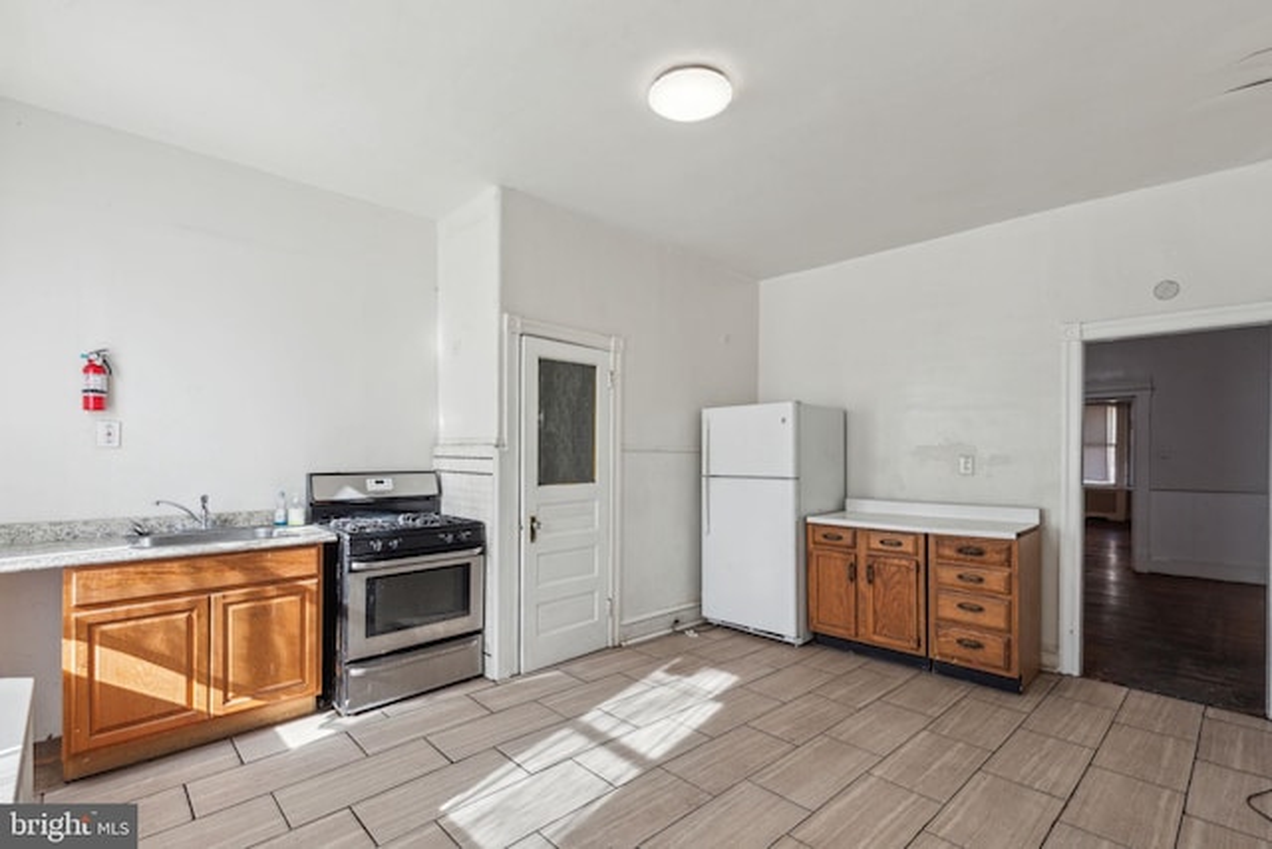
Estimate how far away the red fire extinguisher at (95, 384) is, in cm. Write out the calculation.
Edges: (97, 349), (97, 412)
True span ≈ 28.1 cm
Span in pixels = 412 - 349 = 63 px
Focal length ≈ 630 px
Distance = focal length × true span / span in pixels = 630 × 28.1 / 63 = 281.0 cm
